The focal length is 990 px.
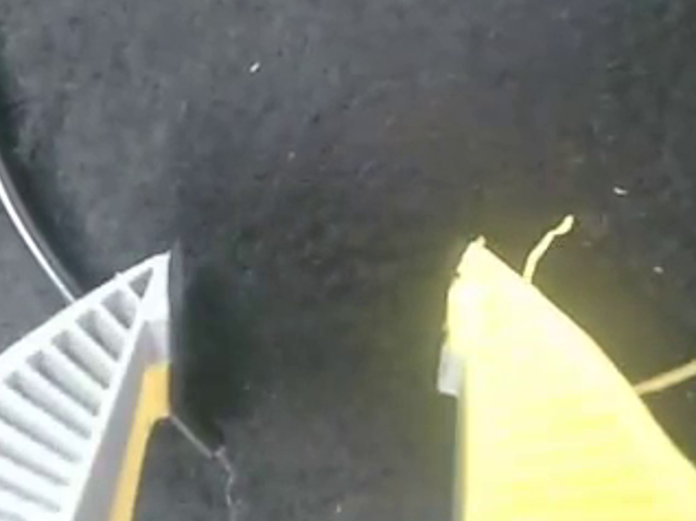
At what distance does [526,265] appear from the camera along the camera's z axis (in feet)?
0.447

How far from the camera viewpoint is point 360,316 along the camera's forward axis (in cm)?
13.5

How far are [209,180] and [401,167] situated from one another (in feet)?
0.083

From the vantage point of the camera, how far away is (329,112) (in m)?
0.128

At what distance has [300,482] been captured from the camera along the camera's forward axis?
0.140 m

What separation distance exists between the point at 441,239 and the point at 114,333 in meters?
0.047

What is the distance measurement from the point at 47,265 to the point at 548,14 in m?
0.072

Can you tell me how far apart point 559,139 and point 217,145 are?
0.045 m

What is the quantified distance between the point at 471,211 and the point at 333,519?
4.6cm

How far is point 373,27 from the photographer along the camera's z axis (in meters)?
0.126

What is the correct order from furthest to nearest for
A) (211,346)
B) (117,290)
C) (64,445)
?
(211,346), (117,290), (64,445)

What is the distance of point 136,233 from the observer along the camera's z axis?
129 millimetres

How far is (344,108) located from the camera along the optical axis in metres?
0.128

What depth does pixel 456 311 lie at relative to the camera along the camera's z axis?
116 mm

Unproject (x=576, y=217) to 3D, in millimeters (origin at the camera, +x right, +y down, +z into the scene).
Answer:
(30, -6, 136)

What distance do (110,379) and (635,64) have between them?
0.257 ft

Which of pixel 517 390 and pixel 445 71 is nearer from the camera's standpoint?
pixel 517 390

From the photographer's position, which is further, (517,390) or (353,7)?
(353,7)

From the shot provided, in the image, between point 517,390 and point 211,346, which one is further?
point 211,346

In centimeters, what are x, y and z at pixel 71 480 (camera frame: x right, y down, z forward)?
(-2.4, 1.9, 8.9)

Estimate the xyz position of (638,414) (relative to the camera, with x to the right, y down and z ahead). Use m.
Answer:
(0.027, 0.014, 0.099)

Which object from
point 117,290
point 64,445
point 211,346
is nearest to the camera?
point 64,445

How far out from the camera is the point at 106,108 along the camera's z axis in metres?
0.124
